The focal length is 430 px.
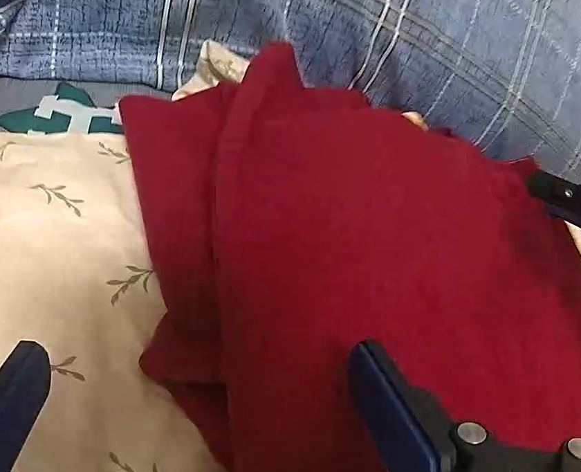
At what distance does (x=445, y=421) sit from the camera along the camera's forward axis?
0.271ft

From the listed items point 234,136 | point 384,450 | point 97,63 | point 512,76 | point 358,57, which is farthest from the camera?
point 512,76

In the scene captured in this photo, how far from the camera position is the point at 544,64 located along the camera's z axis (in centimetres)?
33.9

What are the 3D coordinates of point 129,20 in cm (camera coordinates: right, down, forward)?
(-9.7, -13.9, 23.2)

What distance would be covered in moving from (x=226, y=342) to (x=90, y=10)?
0.220 meters

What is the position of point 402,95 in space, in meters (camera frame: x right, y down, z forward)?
(0.092, -0.108, 0.317)

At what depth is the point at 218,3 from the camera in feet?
0.762

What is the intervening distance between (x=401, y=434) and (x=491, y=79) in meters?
0.337

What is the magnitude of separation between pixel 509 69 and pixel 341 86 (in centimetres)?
17.1

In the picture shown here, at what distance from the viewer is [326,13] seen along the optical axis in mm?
259

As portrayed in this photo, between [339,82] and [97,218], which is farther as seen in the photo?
[339,82]

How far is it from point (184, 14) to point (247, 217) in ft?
0.514

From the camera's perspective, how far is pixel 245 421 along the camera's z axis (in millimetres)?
121

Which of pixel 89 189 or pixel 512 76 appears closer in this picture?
pixel 89 189

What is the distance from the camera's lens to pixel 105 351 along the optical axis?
0.448 feet

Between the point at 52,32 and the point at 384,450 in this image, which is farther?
the point at 52,32

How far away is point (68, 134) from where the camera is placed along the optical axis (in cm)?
20.1

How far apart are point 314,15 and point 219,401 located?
239mm

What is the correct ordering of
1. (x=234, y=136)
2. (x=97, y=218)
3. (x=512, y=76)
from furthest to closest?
(x=512, y=76)
(x=234, y=136)
(x=97, y=218)

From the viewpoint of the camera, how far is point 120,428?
12.3 cm

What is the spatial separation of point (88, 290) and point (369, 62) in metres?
0.246

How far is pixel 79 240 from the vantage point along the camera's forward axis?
0.157 metres

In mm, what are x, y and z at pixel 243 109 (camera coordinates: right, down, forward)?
(-21, -62, 200)
